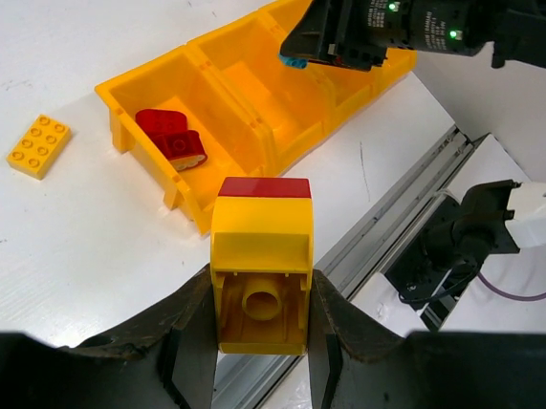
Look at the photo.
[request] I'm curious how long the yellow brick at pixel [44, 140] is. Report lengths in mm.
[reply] roughly 65 mm
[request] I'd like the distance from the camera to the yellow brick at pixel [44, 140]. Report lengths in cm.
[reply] roughly 39.4 cm
